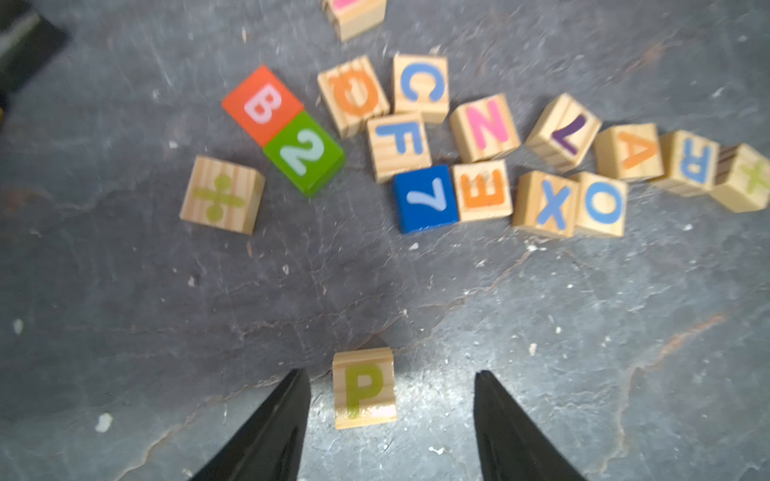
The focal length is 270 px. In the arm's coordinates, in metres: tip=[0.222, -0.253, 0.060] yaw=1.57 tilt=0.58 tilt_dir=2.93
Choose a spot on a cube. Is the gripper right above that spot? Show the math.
Cube: pixel (565, 131)
Going straight down, the gripper lands at: (376, 349)
Offset right in the picture ≈ 0.108 m
Offset up in the picture ≈ 0.111 m
Picture right, in the arm's axes = (cos(yaw), sin(yaw)) = (cos(1.57), sin(1.57)) = (0.001, 1.000)
Picture up, in the arm's axes = (-sin(yaw), cos(yaw)) = (-1.000, 0.001)
Move = offset right · picture right + offset up · picture up = 0.108 · (0.001, 1.000) + 0.111 · (-1.000, 0.001) = (-0.111, 0.108) m
New position = tip + move = (0.222, -0.253) + (-0.111, 0.108) = (0.111, -0.145) m
Distance to move = √((-0.111)² + 0.108²) = 0.155 m
Lined up (within 0.02 m)? 0.155 ≥ 0.02, so no
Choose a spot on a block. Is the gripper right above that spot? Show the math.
Block: pixel (225, 187)
Going straight down, the gripper lands at: (376, 349)
Offset right in the picture ≈ -0.074 m
Offset up in the picture ≈ 0.075 m
Picture right, in the arm's axes = (cos(yaw), sin(yaw)) = (cos(1.57), sin(1.57)) = (0.001, 1.000)
Picture up, in the arm's axes = (-sin(yaw), cos(yaw)) = (-1.000, 0.001)
Move = offset right · picture right + offset up · picture up = -0.074 · (0.001, 1.000) + 0.075 · (-1.000, 0.001) = (-0.075, -0.074) m
New position = tip + move = (0.222, -0.253) + (-0.075, -0.074) = (0.147, -0.327) m
Distance to move = √((-0.075)² + (-0.074)²) = 0.105 m
Lined up (within 0.02 m)? 0.105 ≥ 0.02, so no
